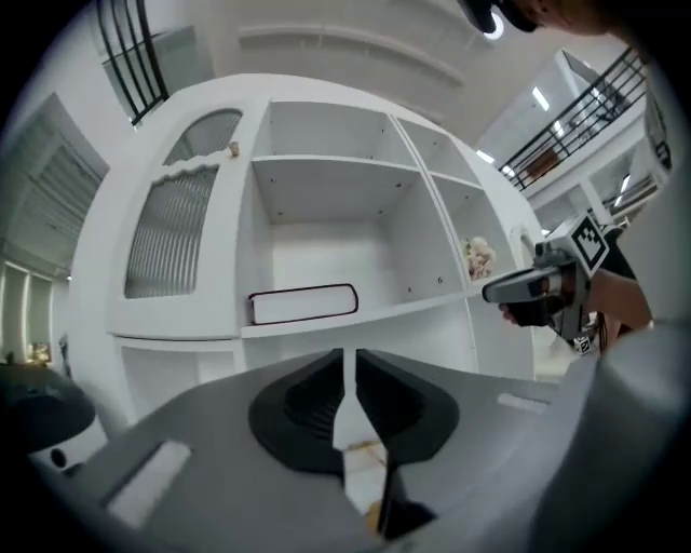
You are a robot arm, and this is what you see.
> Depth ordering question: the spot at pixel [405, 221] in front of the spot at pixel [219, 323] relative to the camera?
no
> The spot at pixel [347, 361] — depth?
438 mm
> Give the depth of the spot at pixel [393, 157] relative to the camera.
442 mm
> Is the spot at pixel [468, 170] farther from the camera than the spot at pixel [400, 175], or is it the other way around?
the spot at pixel [468, 170]
